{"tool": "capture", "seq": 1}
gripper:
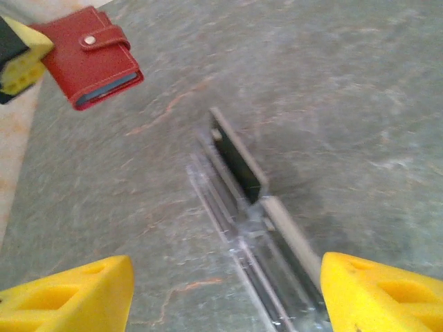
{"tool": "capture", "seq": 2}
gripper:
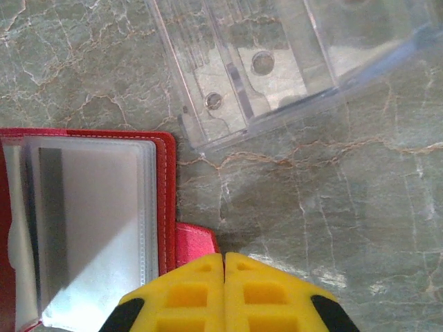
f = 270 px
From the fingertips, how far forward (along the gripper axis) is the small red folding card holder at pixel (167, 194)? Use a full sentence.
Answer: The approach-axis offset between the TCP and the small red folding card holder at pixel (167, 194) is 3.2cm.
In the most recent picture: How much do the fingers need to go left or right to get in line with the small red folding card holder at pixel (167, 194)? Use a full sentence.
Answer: Lining my fingers up with the small red folding card holder at pixel (167, 194) takes a sideways move of 2.5cm to the left.
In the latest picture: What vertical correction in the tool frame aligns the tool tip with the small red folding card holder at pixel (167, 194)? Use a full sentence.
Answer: The vertical component of the small red folding card holder at pixel (167, 194)'s offset from the gripper axis, in the wrist image, is 0.8cm up.
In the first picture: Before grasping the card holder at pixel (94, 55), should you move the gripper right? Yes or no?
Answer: no
